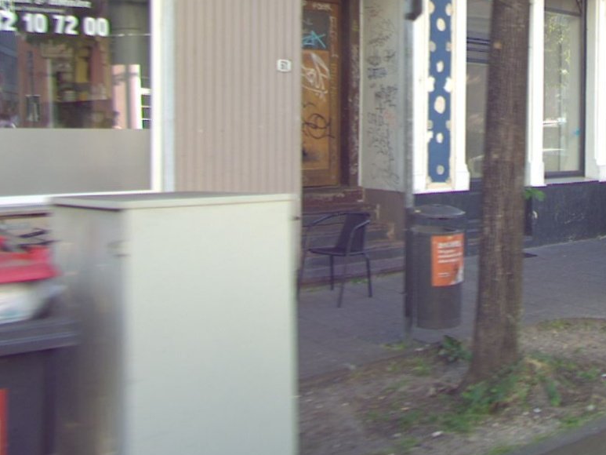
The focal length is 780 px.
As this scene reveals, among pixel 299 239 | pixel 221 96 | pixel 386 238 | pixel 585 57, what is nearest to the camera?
pixel 221 96

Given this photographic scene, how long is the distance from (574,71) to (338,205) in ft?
13.8

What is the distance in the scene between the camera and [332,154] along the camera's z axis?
29.2ft

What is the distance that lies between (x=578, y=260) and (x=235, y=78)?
410 cm

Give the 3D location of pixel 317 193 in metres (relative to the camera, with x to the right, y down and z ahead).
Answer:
(0.17, -0.35, 8.51)

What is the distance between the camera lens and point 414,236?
192 inches

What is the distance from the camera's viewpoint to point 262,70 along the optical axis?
23.0 feet

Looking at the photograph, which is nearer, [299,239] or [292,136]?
[299,239]

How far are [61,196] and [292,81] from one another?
219 cm

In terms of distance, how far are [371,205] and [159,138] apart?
8.69 ft

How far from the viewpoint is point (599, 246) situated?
8992 millimetres

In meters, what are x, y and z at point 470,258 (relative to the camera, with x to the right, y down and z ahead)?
(1.83, 0.33, 8.41)

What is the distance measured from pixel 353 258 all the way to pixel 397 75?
77.6 inches

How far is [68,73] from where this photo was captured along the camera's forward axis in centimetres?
834

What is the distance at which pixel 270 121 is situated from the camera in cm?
713

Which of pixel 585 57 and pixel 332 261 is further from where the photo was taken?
pixel 585 57

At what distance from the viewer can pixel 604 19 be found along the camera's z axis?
976 centimetres

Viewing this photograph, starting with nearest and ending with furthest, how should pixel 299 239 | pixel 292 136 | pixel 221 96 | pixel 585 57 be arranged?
pixel 221 96, pixel 299 239, pixel 292 136, pixel 585 57

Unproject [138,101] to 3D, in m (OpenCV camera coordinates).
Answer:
(-1.44, -1.09, 7.13)

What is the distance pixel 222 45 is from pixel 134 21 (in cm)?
86

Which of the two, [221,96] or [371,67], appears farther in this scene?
[371,67]

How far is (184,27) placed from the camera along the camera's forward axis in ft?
21.7

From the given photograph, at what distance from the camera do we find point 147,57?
6895mm
